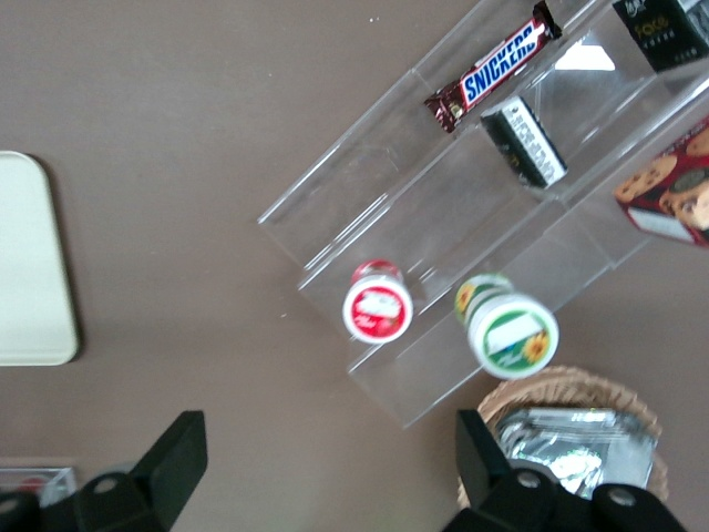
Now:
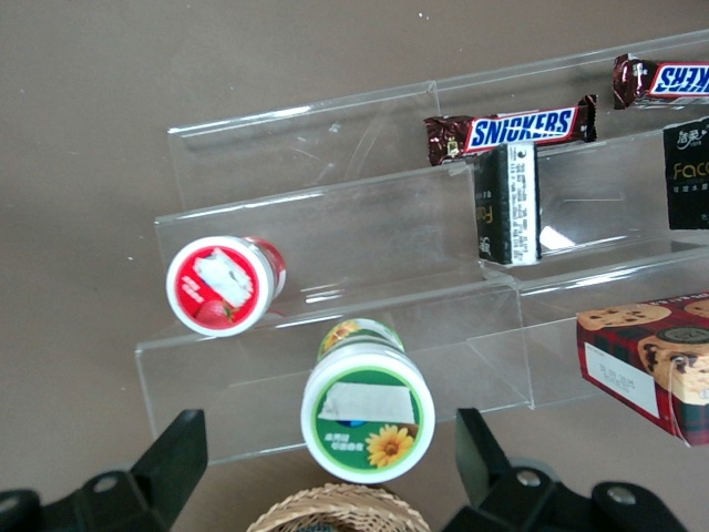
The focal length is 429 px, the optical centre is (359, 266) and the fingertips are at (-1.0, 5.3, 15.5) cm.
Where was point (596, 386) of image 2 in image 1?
[649, 233]
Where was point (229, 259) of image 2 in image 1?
[375, 293]
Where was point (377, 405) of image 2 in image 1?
[516, 331]
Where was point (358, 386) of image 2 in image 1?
[500, 328]
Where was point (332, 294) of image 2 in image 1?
[435, 268]
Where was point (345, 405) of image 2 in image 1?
[499, 341]
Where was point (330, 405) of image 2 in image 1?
[491, 345]
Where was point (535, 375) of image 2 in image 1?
[605, 243]
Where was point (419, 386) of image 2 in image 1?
[533, 307]
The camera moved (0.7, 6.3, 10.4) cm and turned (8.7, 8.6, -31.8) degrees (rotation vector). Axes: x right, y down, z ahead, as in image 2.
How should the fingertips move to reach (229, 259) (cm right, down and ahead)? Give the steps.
Same point in image 1: (375, 293)
Lens distortion: small
With the camera's turn undone = (375, 293) rotated by (-8.7, -8.6, 31.8) degrees = (278, 344)
Disparity in y = 344 - 259 = 85 px
Pixels from centre = 344 - 266 = 78 px
Depth = (focal length × move down - pixels from centre × move ahead) / disparity = (429 × 6.3 - 78 × 10.4) / 85 = (2702.7 - 811.2) / 85 = 1891.5 / 85 = 22.3 cm
Right of the camera = (x - centre x) × depth / focal length = (229 - 359) × 22.3 / 429 = -6.8 cm
Down from the camera = (y - centre y) × depth / focal length = (259 - 266) × 22.3 / 429 = -0.4 cm
Offset = (right, down, depth) - fingertips = (-6.8, -0.4, 22.3) - (-1.0, 5.3, 15.5) = (-5.8, -5.7, 6.8) cm
Would the fingertips close on that exact spot? no
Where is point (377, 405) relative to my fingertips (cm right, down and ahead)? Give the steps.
Same point in image 1: (516, 331)
Lens distortion: small
With the camera's turn undone = (516, 331) rotated by (-8.7, -8.6, 31.8) degrees = (380, 451)
Disparity in y = 451 - 405 = 46 px
Pixels from centre = 451 - 266 = 185 px
Depth = (focal length × move down - pixels from centre × move ahead) / disparity = (429 × 6.3 - 185 × 10.4) / 46 = (2702.7 - 1924) / 46 = 778.7 / 46 = 16.9 cm
Right of the camera = (x - centre x) × depth / focal length = (377 - 359) × 16.9 / 429 = 0.7 cm
Down from the camera = (y - centre y) × depth / focal length = (405 - 266) × 16.9 / 429 = 5.5 cm
Offset = (right, down, depth) - fingertips = (0.7, 5.5, 16.9) - (-1.0, 5.3, 15.5) = (1.7, 0.2, 1.4) cm
Would the fingertips close on that exact spot? maybe
